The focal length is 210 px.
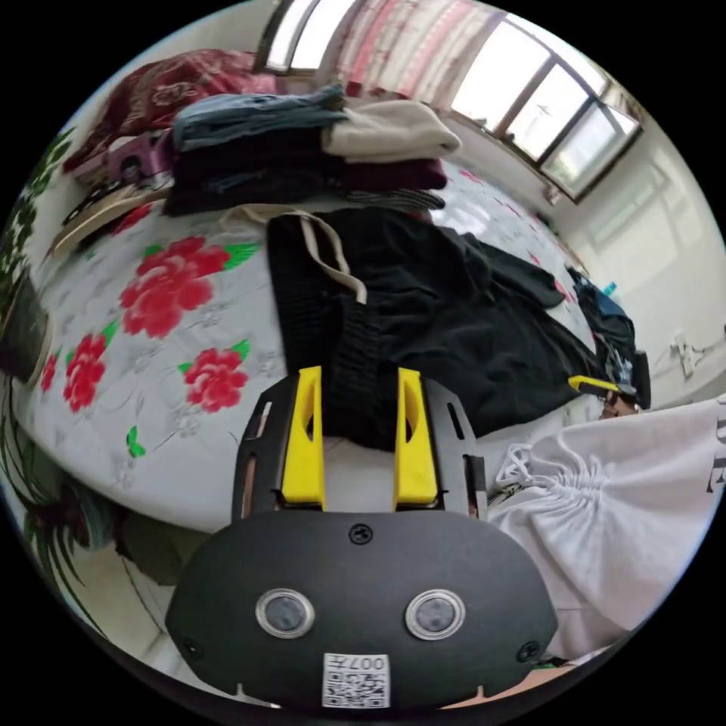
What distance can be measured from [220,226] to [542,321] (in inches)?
30.15

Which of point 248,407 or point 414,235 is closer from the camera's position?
point 248,407

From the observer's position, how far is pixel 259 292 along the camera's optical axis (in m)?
0.263

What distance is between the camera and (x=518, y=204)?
1.235 meters

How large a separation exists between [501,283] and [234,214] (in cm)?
61.1

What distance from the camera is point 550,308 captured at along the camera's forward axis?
51.2cm

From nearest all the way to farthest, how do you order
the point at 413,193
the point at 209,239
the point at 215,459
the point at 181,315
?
the point at 215,459, the point at 181,315, the point at 209,239, the point at 413,193

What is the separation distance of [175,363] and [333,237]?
0.284 meters

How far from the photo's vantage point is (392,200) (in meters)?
0.436

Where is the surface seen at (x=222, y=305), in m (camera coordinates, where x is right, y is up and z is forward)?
(-0.192, 0.085, 0.242)

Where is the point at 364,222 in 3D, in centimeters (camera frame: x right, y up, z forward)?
(0.0, 24.7, 31.3)

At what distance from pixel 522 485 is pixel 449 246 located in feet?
1.358

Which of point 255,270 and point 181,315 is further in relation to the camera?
point 255,270

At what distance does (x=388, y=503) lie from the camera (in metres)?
0.207

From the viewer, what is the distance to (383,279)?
31.2 cm

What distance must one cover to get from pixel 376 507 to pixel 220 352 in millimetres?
255

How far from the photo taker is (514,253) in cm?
59.6

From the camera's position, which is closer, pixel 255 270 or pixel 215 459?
pixel 215 459

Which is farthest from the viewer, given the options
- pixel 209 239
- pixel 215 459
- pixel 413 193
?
pixel 413 193

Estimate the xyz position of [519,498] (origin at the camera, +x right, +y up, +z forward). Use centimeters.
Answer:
(19.3, -16.3, 19.3)

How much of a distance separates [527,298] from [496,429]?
0.392 metres

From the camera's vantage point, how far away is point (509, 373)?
31.8 centimetres

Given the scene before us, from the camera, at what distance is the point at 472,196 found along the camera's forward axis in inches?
30.10
